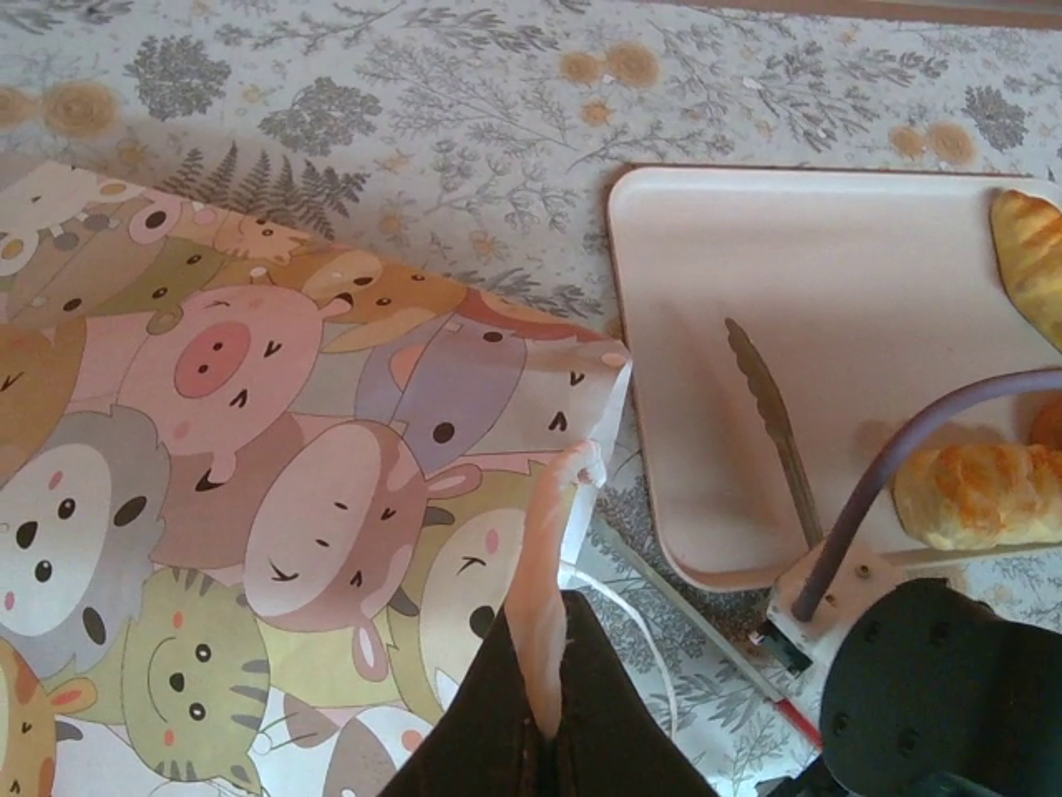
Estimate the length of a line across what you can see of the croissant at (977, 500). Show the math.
Actual size ≈ 5.9 cm
Edge pixels: (975, 445), (980, 549)
Size in the image = √((980 - 975)² + (549 - 445)²) = 104 px
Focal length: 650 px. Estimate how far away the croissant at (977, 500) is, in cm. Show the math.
Distance from the camera = focal length · actual size / size in the image = 650 · 5.9 / 104 = 36.9 cm
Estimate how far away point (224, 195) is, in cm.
37.9
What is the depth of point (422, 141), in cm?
41.4
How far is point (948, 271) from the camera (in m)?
0.46
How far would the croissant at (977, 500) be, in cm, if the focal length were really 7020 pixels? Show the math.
Distance from the camera = focal length · actual size / size in the image = 7020 · 5.9 / 104 = 398.2 cm
